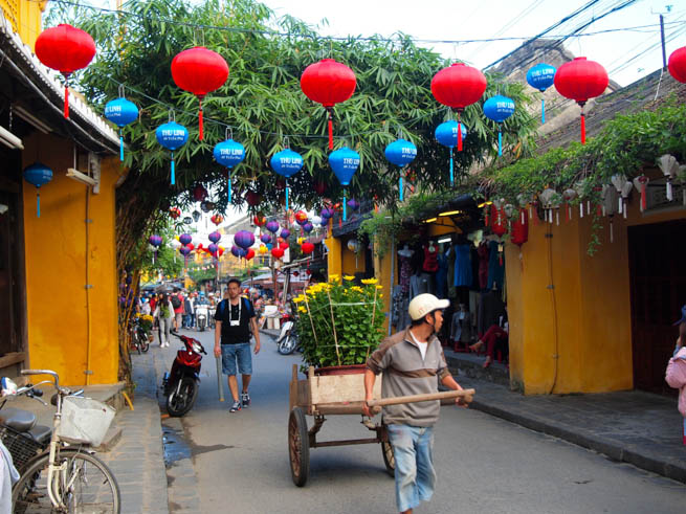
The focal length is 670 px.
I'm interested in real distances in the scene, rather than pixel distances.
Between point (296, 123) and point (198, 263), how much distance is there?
62419mm

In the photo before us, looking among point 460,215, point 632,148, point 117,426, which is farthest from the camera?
point 460,215

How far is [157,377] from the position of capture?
15039mm

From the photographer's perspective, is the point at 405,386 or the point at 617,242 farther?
the point at 617,242

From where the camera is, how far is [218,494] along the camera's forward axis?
6109 millimetres

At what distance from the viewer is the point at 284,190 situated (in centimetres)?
1192

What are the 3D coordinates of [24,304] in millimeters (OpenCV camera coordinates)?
(-4539, 672, 9617)

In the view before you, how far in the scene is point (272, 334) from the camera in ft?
94.2

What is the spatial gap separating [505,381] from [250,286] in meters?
39.2

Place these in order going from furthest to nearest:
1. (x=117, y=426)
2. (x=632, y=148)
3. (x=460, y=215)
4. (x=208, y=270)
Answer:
(x=208, y=270) → (x=460, y=215) → (x=117, y=426) → (x=632, y=148)

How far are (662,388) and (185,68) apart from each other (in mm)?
8384

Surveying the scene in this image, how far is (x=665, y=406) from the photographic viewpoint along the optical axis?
9.52 metres

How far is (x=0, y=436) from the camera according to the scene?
4.63m

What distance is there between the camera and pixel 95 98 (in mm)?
10094

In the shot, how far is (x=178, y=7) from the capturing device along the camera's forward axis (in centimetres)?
945

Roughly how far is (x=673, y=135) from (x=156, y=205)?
775 centimetres

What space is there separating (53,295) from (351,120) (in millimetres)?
4970

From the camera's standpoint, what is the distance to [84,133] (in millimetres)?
8359

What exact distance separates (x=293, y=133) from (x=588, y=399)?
597 cm

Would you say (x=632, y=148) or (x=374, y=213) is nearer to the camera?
(x=632, y=148)

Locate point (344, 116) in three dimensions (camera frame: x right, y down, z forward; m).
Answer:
(0.02, -2.05, 9.84)

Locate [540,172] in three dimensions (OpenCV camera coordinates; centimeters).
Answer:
(276, -118, 940)

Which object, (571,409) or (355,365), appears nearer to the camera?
(355,365)
